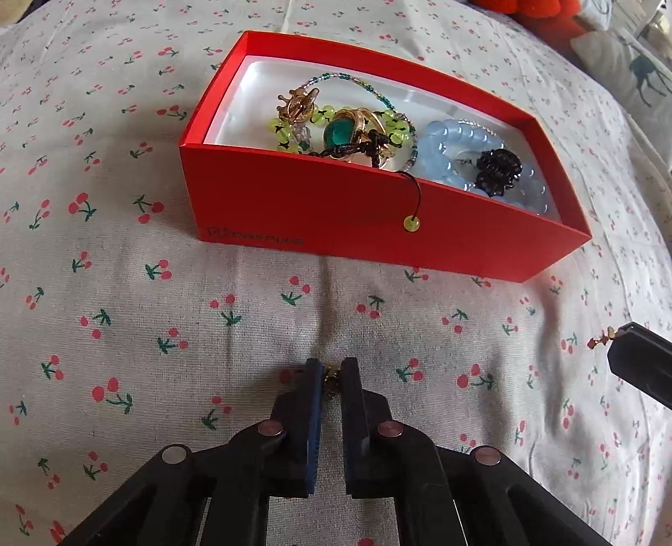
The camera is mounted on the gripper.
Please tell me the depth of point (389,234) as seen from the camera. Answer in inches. 4.7 in.
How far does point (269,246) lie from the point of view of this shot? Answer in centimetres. 12.8 cm.
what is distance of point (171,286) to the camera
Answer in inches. 4.4 in.
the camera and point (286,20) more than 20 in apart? No.
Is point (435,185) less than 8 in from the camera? Yes.
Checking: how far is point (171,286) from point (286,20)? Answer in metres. 0.273 m.
